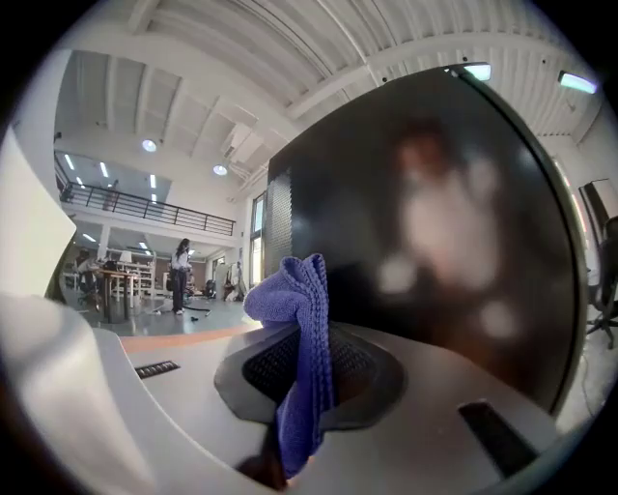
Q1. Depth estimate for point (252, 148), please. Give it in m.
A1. about 4.177 m

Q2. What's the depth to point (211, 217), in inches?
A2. about 215.7 in

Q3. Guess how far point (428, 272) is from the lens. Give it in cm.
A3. about 8.9 cm

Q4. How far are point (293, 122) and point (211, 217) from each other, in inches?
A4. about 229.6 in

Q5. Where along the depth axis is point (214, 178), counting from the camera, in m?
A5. about 5.338 m

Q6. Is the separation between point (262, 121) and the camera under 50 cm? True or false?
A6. false

